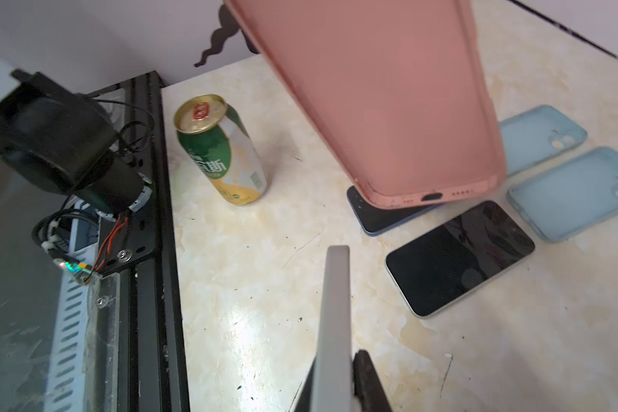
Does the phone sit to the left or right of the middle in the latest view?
Right

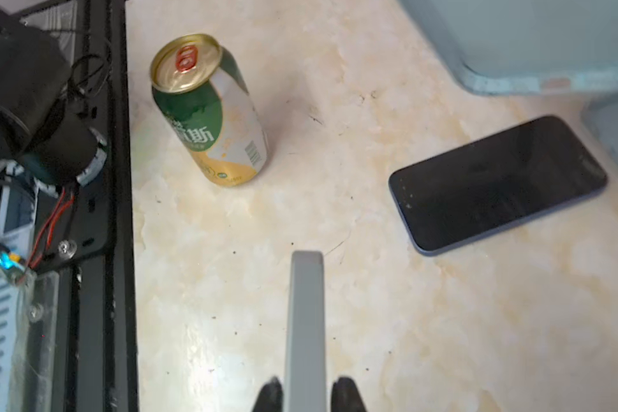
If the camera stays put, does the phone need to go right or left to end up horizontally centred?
Left

